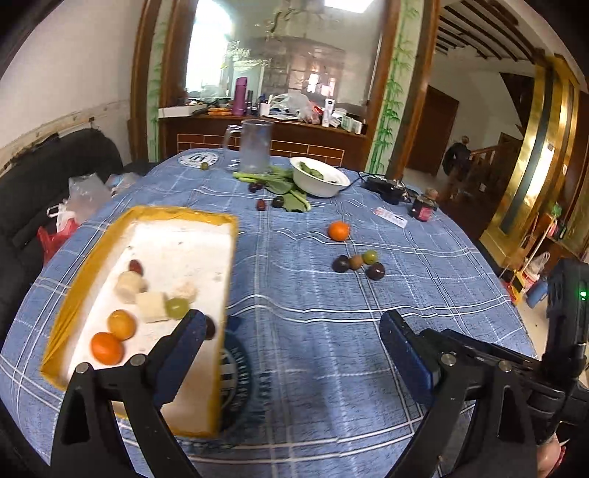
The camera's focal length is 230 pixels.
Depth reading at the spot at (173, 312)?
The spot at (173, 312) sits about 21.0cm away.

Depth reading at the spot at (230, 114)?
The spot at (230, 114) sits about 103.1cm away.

Depth reading at the spot at (258, 309)?
The spot at (258, 309) sits about 22.6cm away.

Depth reading at the spot at (267, 280)?
The spot at (267, 280) sits about 27.3cm away.

Depth reading at the spot at (306, 291)?
The spot at (306, 291) sits about 29.1cm away.

Depth reading at the spot at (373, 346)?
The spot at (373, 346) sits about 23.4cm away.

